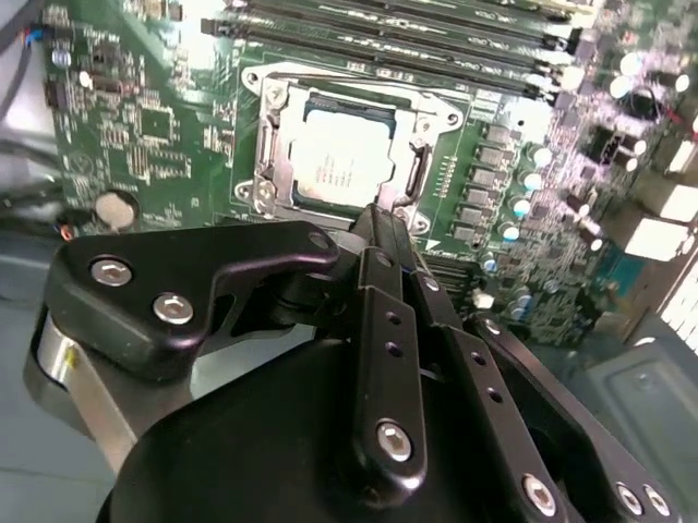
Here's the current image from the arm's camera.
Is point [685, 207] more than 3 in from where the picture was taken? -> yes
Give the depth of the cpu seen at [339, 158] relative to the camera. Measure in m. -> 0.206 m
